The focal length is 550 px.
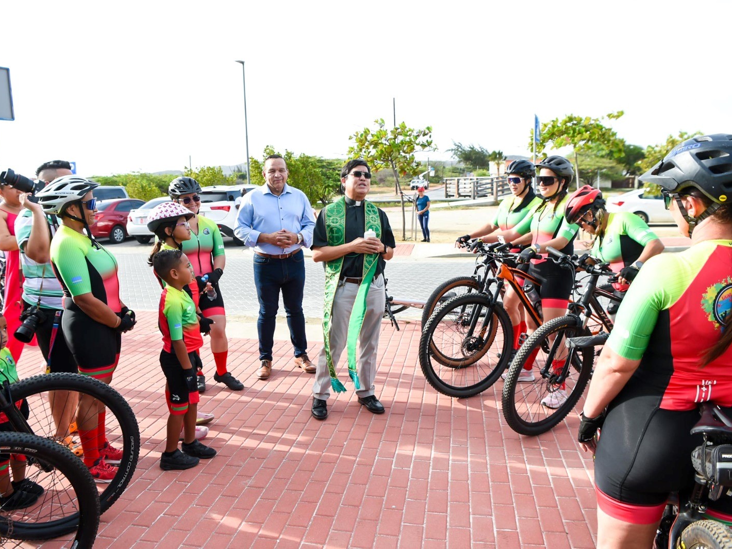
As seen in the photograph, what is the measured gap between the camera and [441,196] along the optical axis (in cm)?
4648

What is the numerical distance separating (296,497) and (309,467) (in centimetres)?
37

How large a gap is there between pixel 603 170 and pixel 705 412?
2042 inches

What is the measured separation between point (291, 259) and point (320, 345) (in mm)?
1353

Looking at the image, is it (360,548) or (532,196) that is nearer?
(360,548)

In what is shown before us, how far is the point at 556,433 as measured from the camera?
4217 millimetres

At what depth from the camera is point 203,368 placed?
224 inches

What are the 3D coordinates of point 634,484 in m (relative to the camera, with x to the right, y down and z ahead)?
(0.91, 0.71, 1.90)

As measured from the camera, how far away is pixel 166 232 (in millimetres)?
4059

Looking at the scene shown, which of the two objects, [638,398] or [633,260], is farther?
[633,260]

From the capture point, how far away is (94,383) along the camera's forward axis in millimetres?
2892

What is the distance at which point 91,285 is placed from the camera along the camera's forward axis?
132 inches

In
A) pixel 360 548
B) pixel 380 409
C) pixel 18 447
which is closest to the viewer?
pixel 18 447

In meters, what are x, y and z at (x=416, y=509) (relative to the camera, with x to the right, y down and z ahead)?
(0.30, 1.37, 3.21)

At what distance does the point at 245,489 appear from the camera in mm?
3438

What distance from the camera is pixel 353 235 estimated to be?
4413mm

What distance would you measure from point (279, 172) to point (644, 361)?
13.9ft

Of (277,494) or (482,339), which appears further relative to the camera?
(482,339)

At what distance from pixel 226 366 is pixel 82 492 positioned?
3.03 m

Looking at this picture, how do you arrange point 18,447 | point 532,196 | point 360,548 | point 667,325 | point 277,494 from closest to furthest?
point 667,325
point 18,447
point 360,548
point 277,494
point 532,196

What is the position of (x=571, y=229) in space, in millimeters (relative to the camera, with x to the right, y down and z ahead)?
(1786, -395, 4830)

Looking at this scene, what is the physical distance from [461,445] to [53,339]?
2.98 metres

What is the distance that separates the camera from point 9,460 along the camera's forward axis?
99.5 inches
